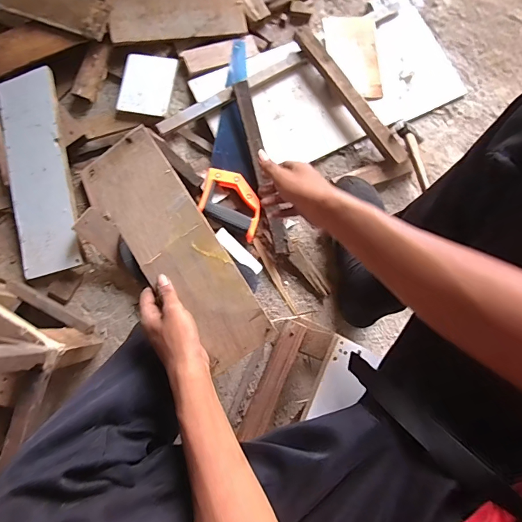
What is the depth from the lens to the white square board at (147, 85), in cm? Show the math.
Opposite edges: (153, 55), (140, 115)
True size parallel to the image plane ~ 12.7 cm
Size in pixels = sqrt((153 - 140)**2 + (115 - 55)**2) = 61 px
Focal length ~ 380 px
Distance = focal length * true size / size in pixels = 380 * 12.7 / 61 = 79.1 cm
